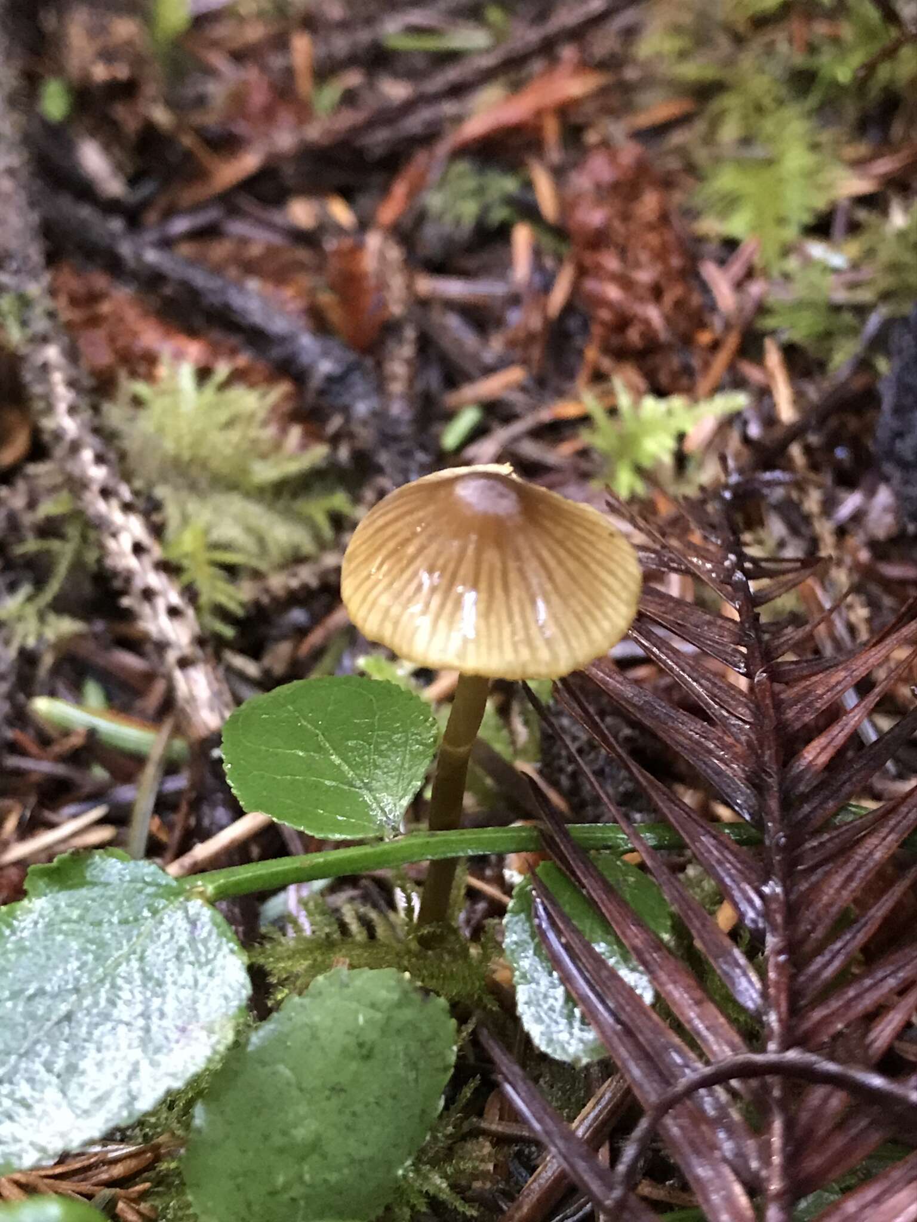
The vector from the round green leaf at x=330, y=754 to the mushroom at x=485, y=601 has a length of 0.8in.
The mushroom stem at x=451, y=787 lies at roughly 3.6in from the camera.
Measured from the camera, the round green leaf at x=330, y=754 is 3.5in away.
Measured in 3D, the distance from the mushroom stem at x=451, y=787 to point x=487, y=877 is 0.7in.
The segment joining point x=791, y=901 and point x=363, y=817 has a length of 1.2in.
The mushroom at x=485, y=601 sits 3.0in from the camera.
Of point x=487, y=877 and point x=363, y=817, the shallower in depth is point x=363, y=817.
